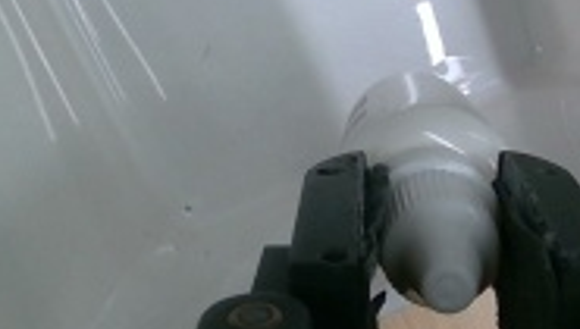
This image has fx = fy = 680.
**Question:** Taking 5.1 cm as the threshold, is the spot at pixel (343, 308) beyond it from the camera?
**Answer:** Yes.

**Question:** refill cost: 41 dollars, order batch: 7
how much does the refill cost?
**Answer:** the refill costs 41 dollars.

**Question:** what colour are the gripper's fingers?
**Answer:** black or very dark grey

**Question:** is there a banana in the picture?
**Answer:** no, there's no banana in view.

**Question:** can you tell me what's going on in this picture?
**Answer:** a dark gripper has its two fingers on either side of a small whitish bottle with a ridged, tapered cap, against a shiny pale surface.

